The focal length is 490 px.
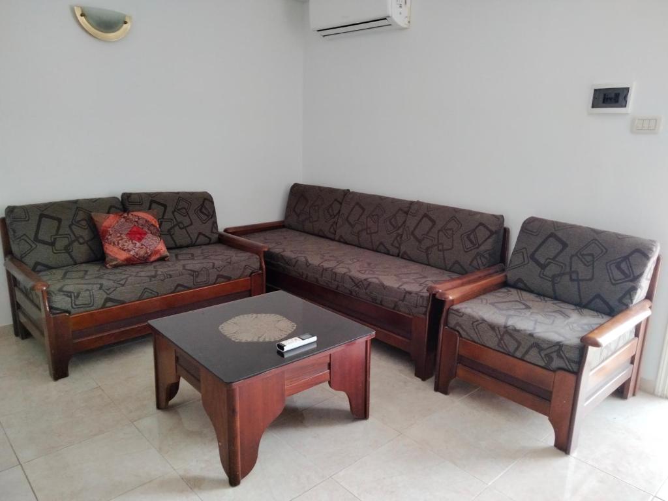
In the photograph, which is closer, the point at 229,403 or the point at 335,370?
the point at 229,403

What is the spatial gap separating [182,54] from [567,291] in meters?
2.98

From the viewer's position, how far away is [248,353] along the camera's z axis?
192 cm

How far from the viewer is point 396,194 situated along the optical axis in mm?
3635

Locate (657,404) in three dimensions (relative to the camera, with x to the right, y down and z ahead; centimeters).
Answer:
(165, 78, 247)

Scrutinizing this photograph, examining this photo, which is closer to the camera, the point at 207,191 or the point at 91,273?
the point at 91,273

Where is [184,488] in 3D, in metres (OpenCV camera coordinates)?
(-0.56, 0.89, 1.81)

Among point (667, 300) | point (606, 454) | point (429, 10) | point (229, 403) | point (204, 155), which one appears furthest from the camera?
point (204, 155)

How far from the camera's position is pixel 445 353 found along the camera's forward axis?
247cm

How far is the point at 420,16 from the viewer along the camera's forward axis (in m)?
3.26

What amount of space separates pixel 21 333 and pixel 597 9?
3.73m

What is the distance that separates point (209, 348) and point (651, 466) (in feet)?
6.19

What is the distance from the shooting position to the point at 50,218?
2938 millimetres

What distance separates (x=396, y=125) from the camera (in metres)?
3.55

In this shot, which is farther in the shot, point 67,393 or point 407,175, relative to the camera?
point 407,175

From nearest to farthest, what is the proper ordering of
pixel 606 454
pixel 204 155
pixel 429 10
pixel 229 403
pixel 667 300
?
pixel 229 403 < pixel 606 454 < pixel 667 300 < pixel 429 10 < pixel 204 155

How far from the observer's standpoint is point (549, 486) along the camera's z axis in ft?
6.15

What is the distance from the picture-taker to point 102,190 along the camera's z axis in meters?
3.29

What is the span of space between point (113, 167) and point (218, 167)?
0.81 metres

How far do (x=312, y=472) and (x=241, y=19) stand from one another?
130 inches

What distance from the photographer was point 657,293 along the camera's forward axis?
2488 mm

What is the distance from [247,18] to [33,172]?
1945mm

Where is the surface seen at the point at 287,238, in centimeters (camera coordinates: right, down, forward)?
(-37, -10, 388)
